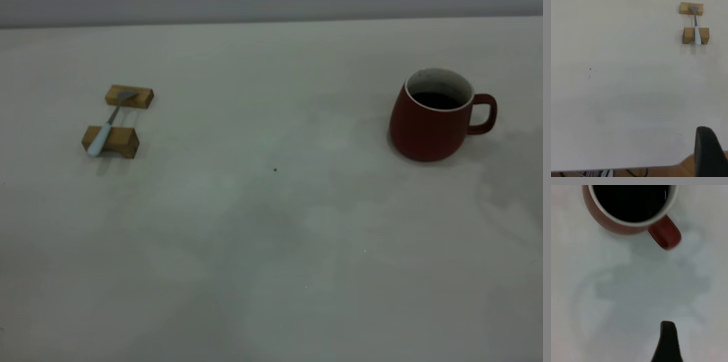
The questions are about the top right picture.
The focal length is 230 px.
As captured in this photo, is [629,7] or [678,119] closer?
[678,119]

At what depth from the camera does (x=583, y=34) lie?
0.607 m

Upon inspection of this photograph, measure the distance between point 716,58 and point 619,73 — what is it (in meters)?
0.238

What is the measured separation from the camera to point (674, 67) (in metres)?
0.544

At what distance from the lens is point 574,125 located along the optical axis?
49.8 centimetres

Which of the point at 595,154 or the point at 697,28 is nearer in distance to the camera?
the point at 595,154

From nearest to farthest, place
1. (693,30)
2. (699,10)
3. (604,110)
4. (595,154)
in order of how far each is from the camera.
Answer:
(595,154) < (604,110) < (693,30) < (699,10)

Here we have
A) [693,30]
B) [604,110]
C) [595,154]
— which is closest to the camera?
[595,154]

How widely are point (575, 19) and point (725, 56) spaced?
1.335 feet

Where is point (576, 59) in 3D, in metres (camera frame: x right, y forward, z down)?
(-0.157, 0.574, -0.073)

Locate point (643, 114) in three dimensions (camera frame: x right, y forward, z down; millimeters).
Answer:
(9, 498, 57)

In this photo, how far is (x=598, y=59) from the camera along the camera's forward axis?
569mm

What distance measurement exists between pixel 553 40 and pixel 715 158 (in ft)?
1.938

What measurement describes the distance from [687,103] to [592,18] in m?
0.347

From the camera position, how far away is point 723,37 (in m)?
0.573

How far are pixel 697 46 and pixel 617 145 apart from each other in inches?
12.19

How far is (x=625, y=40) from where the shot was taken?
1.934 feet

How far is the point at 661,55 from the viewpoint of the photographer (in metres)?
0.562

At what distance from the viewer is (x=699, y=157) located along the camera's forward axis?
96 millimetres

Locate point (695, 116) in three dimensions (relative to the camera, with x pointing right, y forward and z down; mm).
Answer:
(122, 487, 62)

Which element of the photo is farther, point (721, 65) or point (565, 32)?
point (565, 32)

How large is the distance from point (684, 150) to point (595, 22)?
1.324 ft

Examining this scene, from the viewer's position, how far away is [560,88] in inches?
21.25
